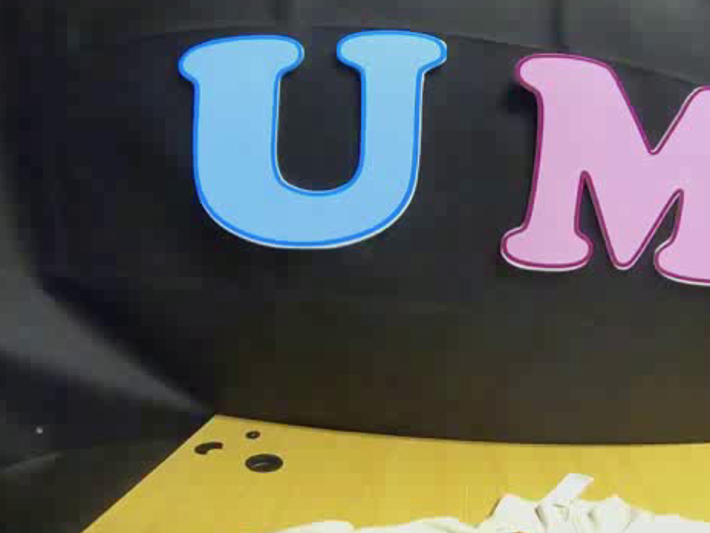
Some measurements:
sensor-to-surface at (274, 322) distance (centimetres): 68
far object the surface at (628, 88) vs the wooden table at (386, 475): wooden table at (386, 475)
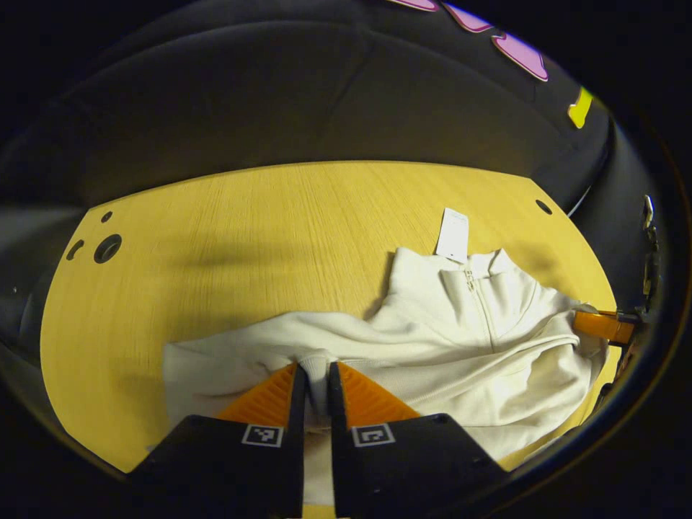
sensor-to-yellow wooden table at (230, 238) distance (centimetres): 23
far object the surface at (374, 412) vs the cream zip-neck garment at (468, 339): cream zip-neck garment at (468, 339)
